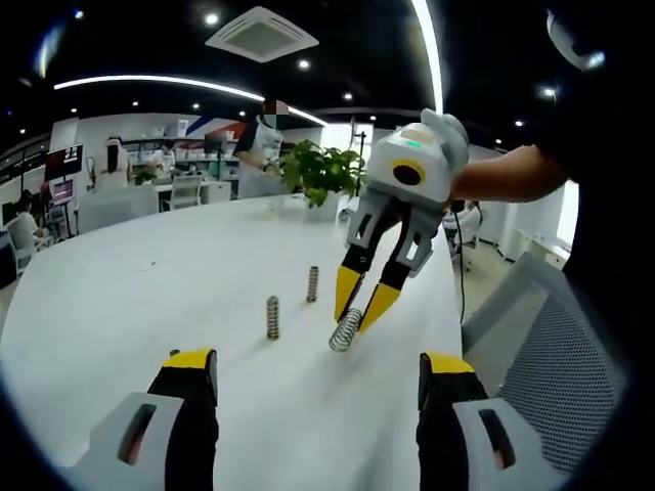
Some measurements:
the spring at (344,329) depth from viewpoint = 0.171 m.
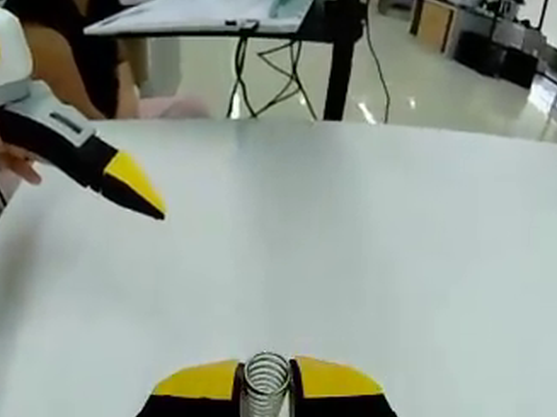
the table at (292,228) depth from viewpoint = 0.325 m.
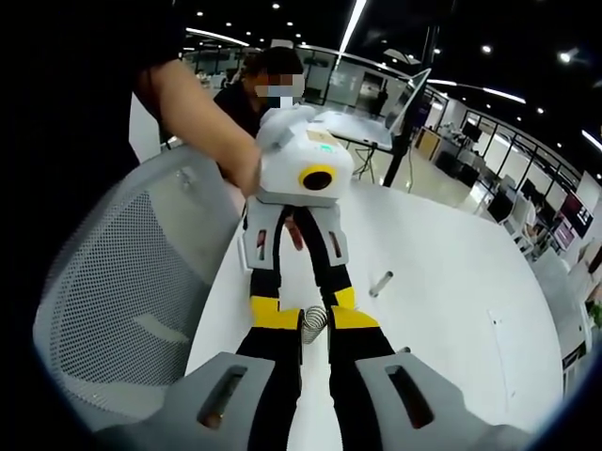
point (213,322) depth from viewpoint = 0.215 m.
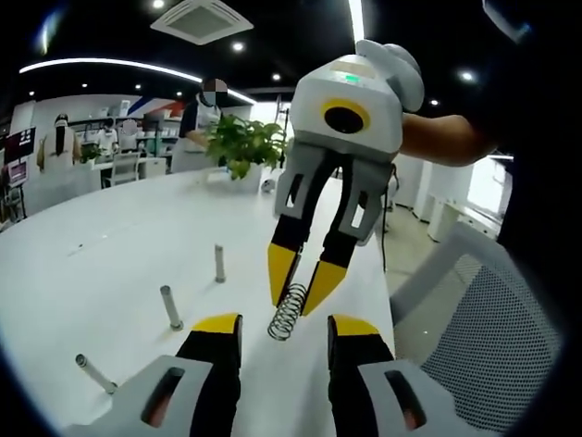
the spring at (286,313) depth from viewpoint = 0.131 m.
